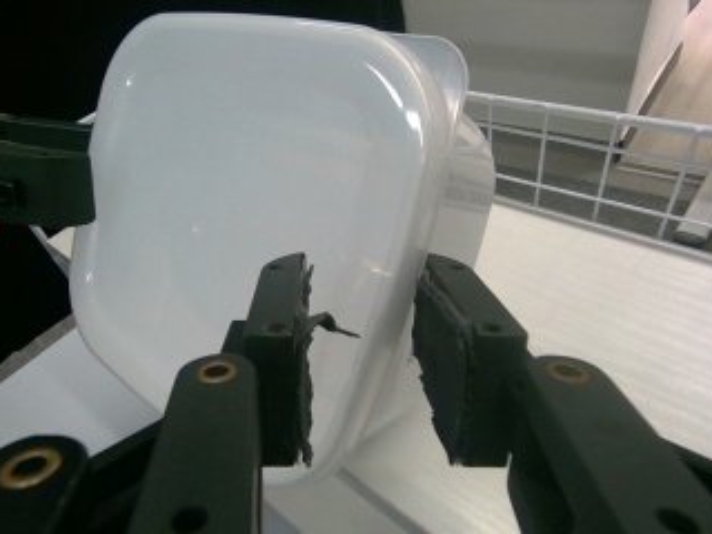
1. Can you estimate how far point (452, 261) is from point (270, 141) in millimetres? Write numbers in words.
Sixty-five millimetres.
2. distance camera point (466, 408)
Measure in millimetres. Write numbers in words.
Seventy-eight millimetres.
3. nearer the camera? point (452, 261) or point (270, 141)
Point (452, 261).
